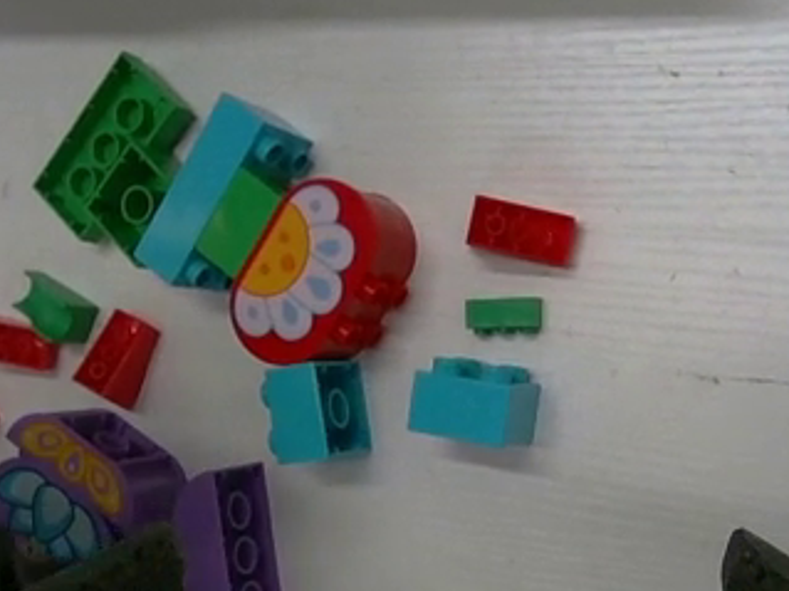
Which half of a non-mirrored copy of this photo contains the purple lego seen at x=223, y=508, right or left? Left.
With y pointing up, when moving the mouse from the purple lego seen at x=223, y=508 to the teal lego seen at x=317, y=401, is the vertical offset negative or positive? Positive.
